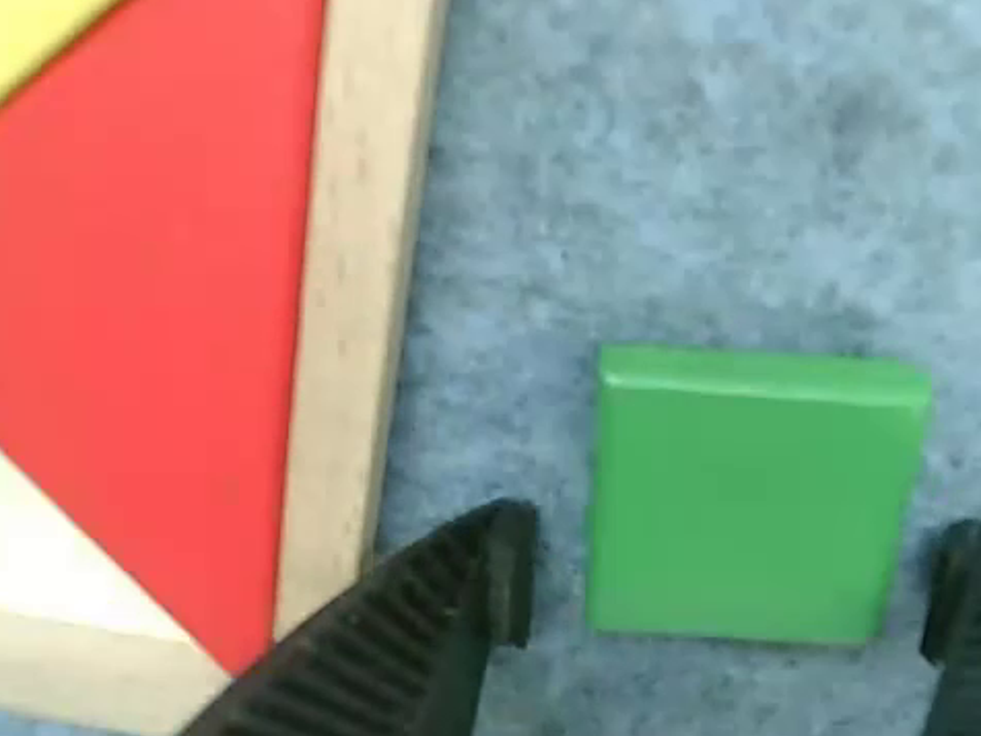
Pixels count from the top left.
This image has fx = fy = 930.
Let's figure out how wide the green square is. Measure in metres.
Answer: 0.034
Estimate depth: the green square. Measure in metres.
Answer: 0.101
